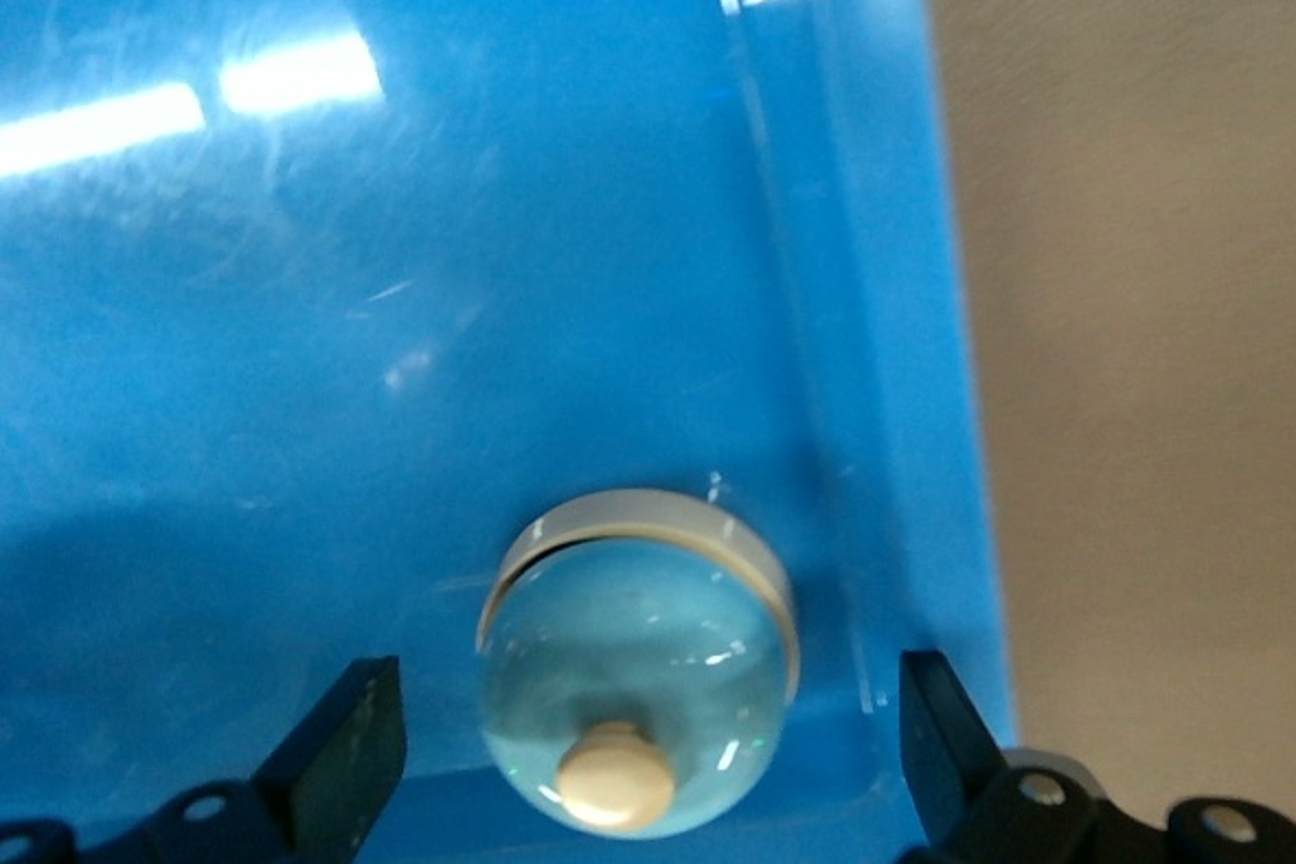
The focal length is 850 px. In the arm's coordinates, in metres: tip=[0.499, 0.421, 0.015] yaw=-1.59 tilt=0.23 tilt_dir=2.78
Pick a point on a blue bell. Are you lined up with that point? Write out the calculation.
Blue bell: at (637, 676)
Going straight down, the gripper lands at: (650, 669)
Error right in the picture ~ 0.000 m
Error up in the picture ~ 0.012 m
Picture right, in the arm's axes = (cos(yaw), sin(yaw)) = (cos(-1.59), sin(-1.59)) = (-0.019, -1.000)
Picture up, in the arm's axes = (-sin(yaw), cos(yaw)) = (1.000, -0.019)
Move = error right * picture right + error up * picture up = 0.000 * (-0.019, -1.000) + 0.012 * (1.000, -0.019) = (0.012, 0.000) m
Goal = tip + move = (0.499, 0.421) + (0.012, 0.000) = (0.511, 0.421) m
Distance to move = sqrt(0.012**2 + 0.000**2) = 0.012 m
Lined up (within 0.02 m)? 0.012 < 0.02, so yes
